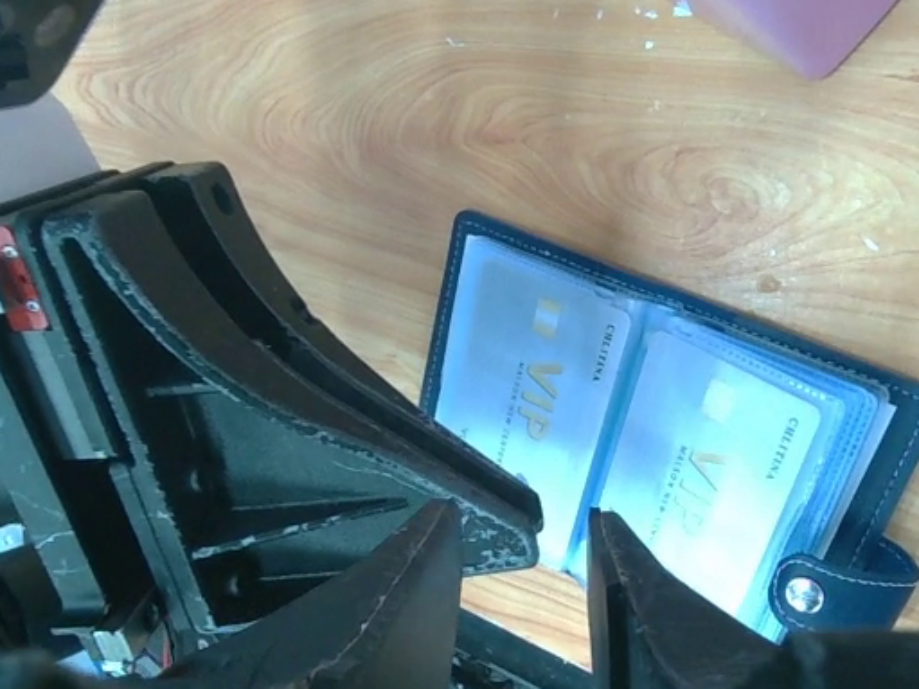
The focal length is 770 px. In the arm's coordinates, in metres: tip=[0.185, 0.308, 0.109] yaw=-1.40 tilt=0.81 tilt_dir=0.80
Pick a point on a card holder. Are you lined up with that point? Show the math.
Card holder: at (668, 412)
Going straight down, the gripper lands at: (690, 427)
Error right in the picture ≈ -0.007 m
Error up in the picture ≈ 0.003 m
Picture right, in the arm's axes = (cos(yaw), sin(yaw)) = (cos(-1.40), sin(-1.40)) = (0.170, -0.985)
Picture up, in the arm's axes = (-sin(yaw), cos(yaw)) = (0.985, 0.170)
Move = error right · picture right + error up · picture up = -0.007 · (0.170, -0.985) + 0.003 · (0.985, 0.170) = (0.002, 0.007) m
New position = tip + move = (0.185, 0.308) + (0.002, 0.007) = (0.187, 0.315) m
Length of the move = √(0.002² + 0.007²) = 0.007 m
Lined up (within 0.02 m)? 0.007 < 0.02, so yes
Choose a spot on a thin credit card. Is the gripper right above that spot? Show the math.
Thin credit card: at (709, 450)
Going straight down, the gripper lands at: (690, 427)
Error right in the picture ≈ 0.007 m
Error up in the picture ≈ -0.006 m
Picture right, in the arm's axes = (cos(yaw), sin(yaw)) = (cos(-1.40), sin(-1.40)) = (0.170, -0.985)
Picture up, in the arm's axes = (-sin(yaw), cos(yaw)) = (0.985, 0.170)
Move = error right · picture right + error up · picture up = 0.007 · (0.170, -0.985) + (-0.006) · (0.985, 0.170) = (-0.005, -0.008) m
New position = tip + move = (0.185, 0.308) + (-0.005, -0.008) = (0.180, 0.300) m
Length of the move = √((-0.005)² + (-0.008)²) = 0.009 m
Lined up (within 0.02 m)? 0.009 < 0.02, so yes
